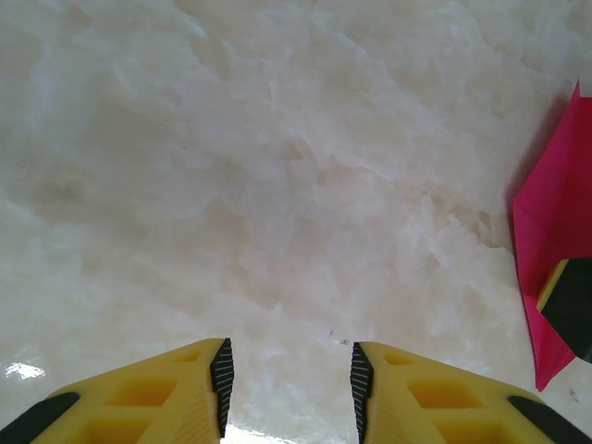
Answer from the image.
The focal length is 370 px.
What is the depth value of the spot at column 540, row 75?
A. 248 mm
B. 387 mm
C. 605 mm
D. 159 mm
A
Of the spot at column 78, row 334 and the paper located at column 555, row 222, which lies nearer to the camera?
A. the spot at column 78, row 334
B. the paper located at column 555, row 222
A
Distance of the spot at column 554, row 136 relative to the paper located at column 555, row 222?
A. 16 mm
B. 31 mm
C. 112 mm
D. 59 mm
D
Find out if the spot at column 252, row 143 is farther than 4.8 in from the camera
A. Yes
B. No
A
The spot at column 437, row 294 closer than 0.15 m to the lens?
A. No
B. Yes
A
